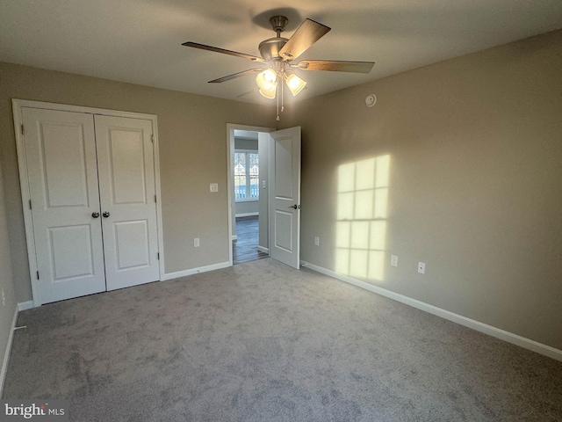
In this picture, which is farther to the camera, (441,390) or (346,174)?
(346,174)

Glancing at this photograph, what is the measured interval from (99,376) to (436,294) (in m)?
2.93

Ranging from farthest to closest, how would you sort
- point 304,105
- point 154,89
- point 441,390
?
point 304,105 > point 154,89 > point 441,390

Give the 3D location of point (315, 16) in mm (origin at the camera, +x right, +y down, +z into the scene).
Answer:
(228, -1279, 1885)

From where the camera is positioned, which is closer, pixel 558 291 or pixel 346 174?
pixel 558 291

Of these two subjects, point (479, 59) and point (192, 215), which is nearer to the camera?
point (479, 59)

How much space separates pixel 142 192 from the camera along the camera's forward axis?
348cm

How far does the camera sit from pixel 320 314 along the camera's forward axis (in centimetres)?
284

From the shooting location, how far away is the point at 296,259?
4.15m

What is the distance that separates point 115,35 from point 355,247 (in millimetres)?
3116

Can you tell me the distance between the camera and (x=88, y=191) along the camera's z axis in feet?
10.3

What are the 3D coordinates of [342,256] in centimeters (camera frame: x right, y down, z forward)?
(80, 59, 373)

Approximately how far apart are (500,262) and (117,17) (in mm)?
3427

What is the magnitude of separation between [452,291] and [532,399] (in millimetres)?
1017

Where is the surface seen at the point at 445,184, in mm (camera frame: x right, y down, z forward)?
(1542, -251, 2686)

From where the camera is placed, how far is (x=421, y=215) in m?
2.89

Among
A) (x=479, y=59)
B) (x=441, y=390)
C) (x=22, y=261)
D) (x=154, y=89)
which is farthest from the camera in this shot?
(x=154, y=89)

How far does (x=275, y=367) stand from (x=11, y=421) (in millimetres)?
1533

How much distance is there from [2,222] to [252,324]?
236cm

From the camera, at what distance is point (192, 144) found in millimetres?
3789

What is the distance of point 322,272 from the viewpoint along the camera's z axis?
13.1 feet

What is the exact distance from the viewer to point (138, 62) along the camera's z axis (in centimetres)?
266

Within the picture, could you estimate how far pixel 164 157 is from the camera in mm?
3590
